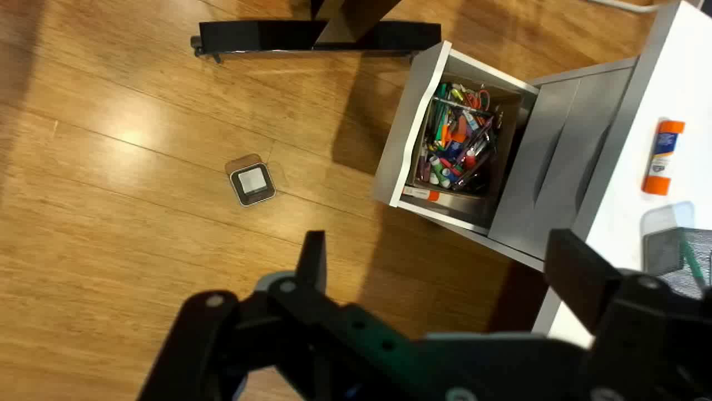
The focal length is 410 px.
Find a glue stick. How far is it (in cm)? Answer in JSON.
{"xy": [663, 157], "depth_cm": 58.6}
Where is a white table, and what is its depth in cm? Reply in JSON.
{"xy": [690, 73], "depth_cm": 59.5}
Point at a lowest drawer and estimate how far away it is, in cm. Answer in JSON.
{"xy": [403, 133], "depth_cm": 84.9}
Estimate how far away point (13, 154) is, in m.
1.055
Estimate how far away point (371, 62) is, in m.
1.237
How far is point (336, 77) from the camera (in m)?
1.219
